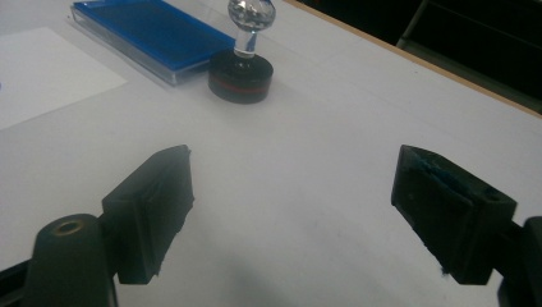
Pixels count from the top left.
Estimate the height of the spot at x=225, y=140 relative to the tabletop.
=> Its height is 0.000 metres.
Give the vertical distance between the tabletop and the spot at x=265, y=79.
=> It's 0.021 metres up.
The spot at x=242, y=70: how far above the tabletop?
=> Its height is 0.023 metres.
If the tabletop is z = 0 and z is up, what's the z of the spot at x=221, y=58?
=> It's 0.023 metres up.
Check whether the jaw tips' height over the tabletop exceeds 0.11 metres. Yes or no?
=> No.
